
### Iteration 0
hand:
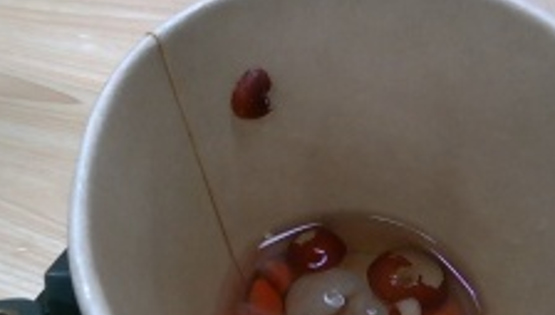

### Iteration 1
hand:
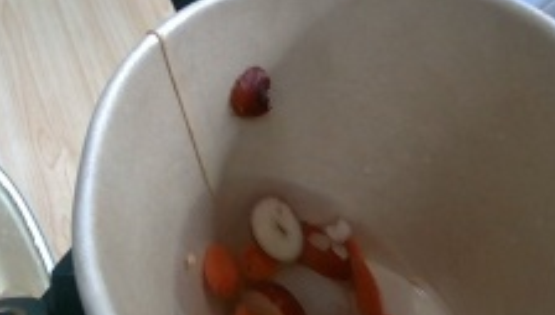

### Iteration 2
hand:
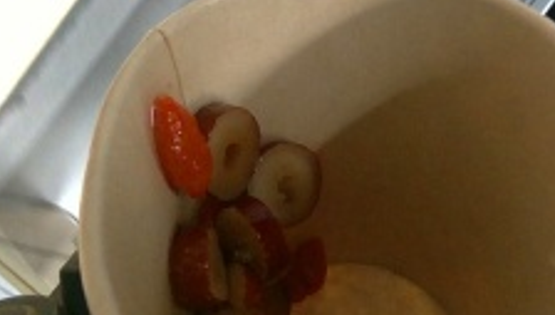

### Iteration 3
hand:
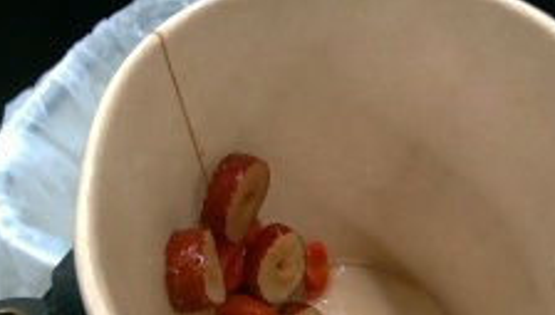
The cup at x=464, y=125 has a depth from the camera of 11.4 cm.
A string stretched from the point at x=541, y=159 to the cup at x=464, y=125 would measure 2.4 cm.
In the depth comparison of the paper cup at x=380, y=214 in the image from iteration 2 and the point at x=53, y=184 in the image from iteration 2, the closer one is the paper cup at x=380, y=214 in the image from iteration 2.
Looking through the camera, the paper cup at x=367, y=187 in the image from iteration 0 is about 14.5 cm away.
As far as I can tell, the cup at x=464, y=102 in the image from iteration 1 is 10.7 cm from the camera.
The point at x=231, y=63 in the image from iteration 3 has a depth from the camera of 10.7 cm.
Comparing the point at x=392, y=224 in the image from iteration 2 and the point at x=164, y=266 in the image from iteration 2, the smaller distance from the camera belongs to the point at x=164, y=266 in the image from iteration 2.
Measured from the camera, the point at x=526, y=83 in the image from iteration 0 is 9.0 cm away.
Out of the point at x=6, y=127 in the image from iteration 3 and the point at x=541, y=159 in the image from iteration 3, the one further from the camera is the point at x=6, y=127 in the image from iteration 3.
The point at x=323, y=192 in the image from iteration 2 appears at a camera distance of 16.0 cm.
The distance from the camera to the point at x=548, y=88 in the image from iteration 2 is 8.9 cm.
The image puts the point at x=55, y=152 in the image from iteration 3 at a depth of 26.9 cm.
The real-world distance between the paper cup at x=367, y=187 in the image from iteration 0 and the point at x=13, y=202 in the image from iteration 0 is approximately 15.6 cm.
